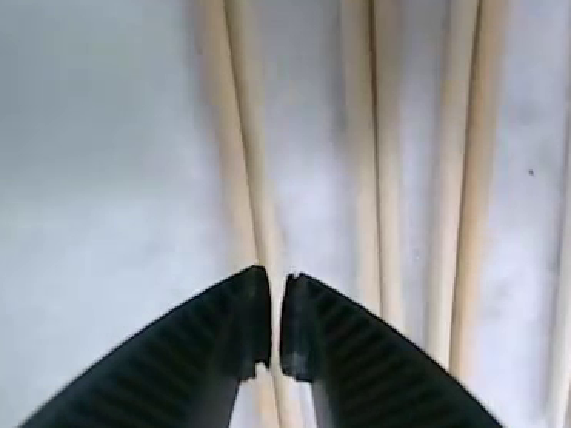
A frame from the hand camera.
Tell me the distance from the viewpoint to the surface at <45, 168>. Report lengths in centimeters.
15.3 centimeters.
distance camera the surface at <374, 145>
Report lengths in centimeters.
16.1 centimeters.
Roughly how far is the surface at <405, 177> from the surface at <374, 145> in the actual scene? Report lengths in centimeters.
1.1 centimeters.
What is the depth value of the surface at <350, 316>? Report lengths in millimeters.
122 millimeters.
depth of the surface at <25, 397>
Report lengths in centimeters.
16.7 centimeters.
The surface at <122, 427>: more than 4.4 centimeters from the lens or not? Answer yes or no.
Yes.
